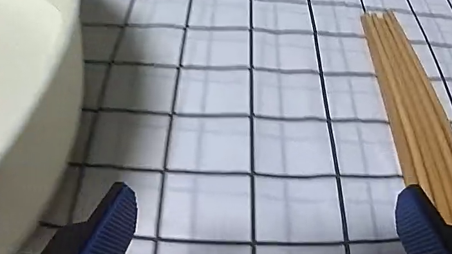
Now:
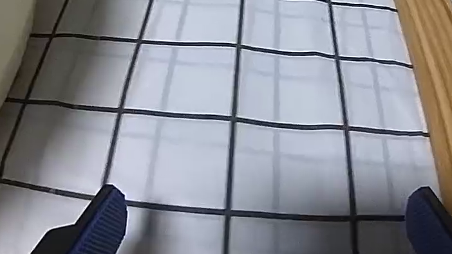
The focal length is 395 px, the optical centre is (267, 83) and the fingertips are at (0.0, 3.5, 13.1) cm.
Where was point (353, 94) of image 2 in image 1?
[343, 149]
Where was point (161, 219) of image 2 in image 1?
[205, 251]
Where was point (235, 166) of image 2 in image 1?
[257, 209]
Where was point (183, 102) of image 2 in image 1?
[212, 162]
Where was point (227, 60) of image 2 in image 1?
[243, 127]
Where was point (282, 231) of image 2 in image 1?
out of view
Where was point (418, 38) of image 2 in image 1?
[394, 97]
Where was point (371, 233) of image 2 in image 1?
[361, 253]
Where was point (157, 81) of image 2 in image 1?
[190, 146]
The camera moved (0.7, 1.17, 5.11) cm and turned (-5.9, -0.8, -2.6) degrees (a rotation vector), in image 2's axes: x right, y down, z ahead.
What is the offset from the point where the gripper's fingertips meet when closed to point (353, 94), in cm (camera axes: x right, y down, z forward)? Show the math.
Same point in image 1: (343, 149)
Lens distortion: too large to triangulate
Depth by eye ≈ 17.3 cm
Right of the camera = (x − centre x) × depth ÷ focal length = (353 − 267) × 17.3 ÷ 395 = 3.8 cm
Down from the camera = (y − centre y) × depth ÷ focal length = (94 − 83) × 17.3 ÷ 395 = 0.5 cm
Offset = (right, down, depth) − fingertips = (3.8, 0.5, 17.3) − (0.0, 3.5, 13.1) = (3.8, -3.0, 4.2) cm
Would the fingertips close on that exact spot? no
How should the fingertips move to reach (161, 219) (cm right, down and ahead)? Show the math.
Same point in image 1: (205, 251)
Lens distortion: large, but it mostly cancels out here
Corrected for the turn = (205, 251) rotated by (5.9, 0.8, 2.6) degrees = (206, 202)
Parallax in x = 206 − 161 = 45 px
Pixels from centre = 206 − 267 = -61 px
Depth = (focal length × move right − pixels from centre × move ahead) ÷ parallax = (395 × 0.7 − (-61) × 5.11) ÷ 45 = (276.5 − (-311.71)) ÷ 45 = 588.21 ÷ 45 = 13.1 cm
Right of the camera ≈ -3.7 cm
Down from the camera ≈ 4.8 cm
Offset = (right, down, depth) − fingertips = (-3.7, 4.8, 13.1) − (0.0, 3.5, 13.1) = (-3.7, 1.3, 0.0) cm
Would the fingertips close on that exact spot? maybe
